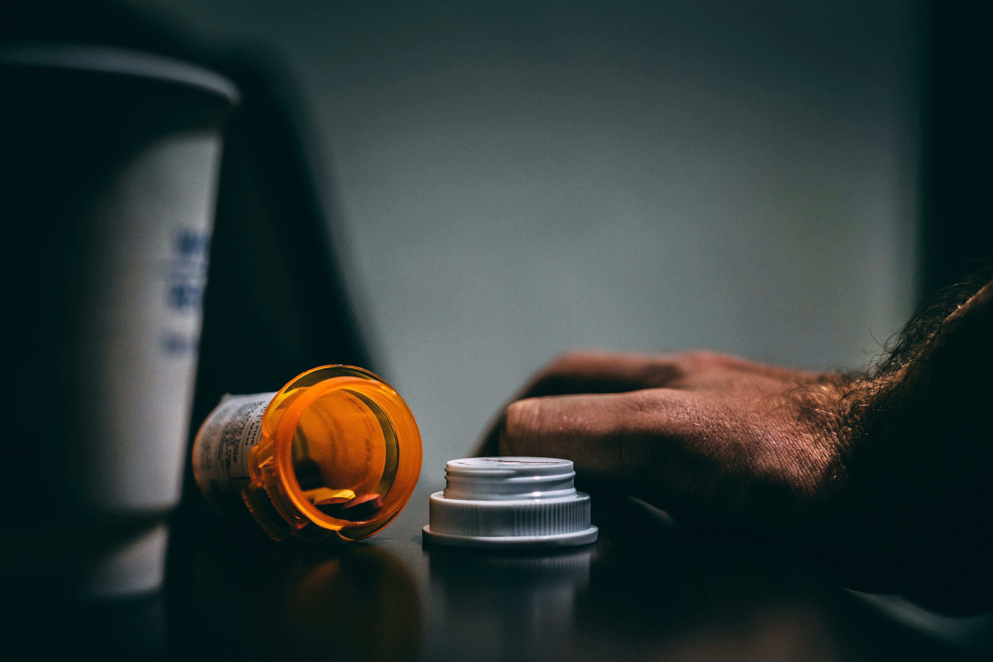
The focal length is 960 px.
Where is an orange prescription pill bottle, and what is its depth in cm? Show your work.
Pixel: (312, 455)
Edges: (193, 462), (419, 449)
Span in the image = sqrt((419 - 193)**2 + (462 - 449)**2) = 226 px
Real span ~ 5.0 cm
Depth = focal length * real span / span in the image = 960 * 5.0 / 226 = 21.2 cm
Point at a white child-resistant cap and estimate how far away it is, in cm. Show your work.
Pixel: (509, 503)
Edges: (430, 503), (589, 505)
Span in the image = sqrt((589 - 430)**2 + (505 - 503)**2) = 159 px
Real span ~ 3.4 cm
Depth = focal length * real span / span in the image = 960 * 3.4 / 159 = 20.5 cm
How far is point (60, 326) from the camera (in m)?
0.134
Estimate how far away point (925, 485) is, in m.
0.199
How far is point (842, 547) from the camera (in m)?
0.209
